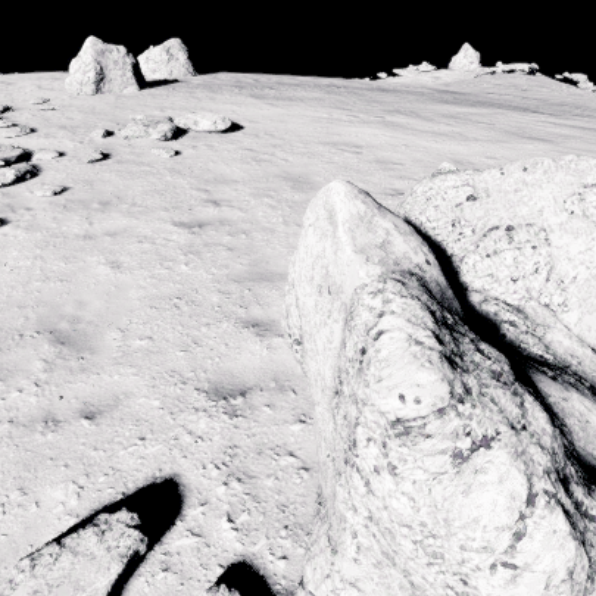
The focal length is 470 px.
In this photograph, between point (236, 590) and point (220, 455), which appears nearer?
point (236, 590)

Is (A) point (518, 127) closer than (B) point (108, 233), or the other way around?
(B) point (108, 233)

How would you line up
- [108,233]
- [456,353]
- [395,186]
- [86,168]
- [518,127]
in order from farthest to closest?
1. [518,127]
2. [86,168]
3. [395,186]
4. [108,233]
5. [456,353]

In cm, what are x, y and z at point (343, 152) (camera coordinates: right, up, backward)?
(121, 391, -1219)

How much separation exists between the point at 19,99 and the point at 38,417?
1973 centimetres

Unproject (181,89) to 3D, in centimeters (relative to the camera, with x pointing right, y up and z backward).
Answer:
(-549, 993, -2156)

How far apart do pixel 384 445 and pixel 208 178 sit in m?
9.10

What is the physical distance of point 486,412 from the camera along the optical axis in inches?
96.8

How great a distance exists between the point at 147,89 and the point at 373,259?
22292 mm

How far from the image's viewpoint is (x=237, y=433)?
475 centimetres

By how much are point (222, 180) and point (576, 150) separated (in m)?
9.64

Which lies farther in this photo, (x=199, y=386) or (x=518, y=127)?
(x=518, y=127)

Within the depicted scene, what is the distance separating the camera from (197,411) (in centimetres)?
498

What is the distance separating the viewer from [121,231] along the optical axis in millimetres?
8405

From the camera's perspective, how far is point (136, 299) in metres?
6.66

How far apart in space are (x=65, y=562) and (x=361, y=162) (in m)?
10.0

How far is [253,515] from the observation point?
13.4 feet

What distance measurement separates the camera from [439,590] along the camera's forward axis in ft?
8.74

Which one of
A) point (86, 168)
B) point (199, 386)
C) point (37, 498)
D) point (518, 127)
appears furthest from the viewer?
point (518, 127)

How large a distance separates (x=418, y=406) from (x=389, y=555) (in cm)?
108

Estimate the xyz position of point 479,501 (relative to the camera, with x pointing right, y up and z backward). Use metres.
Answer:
(0.85, -0.94, -2.28)

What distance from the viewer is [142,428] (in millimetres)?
4827

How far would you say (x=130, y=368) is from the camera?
18.1ft
